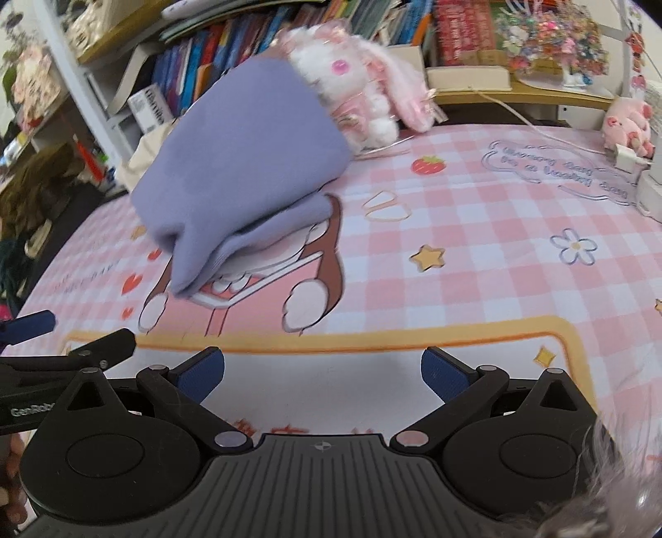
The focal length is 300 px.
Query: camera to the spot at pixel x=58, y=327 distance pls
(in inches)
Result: 12.5
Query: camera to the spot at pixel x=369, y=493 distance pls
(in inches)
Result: 1.6
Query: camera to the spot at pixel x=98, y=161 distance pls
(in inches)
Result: 22.8
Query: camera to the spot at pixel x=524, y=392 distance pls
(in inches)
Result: 2.9
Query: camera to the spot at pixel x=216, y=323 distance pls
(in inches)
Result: 9.4
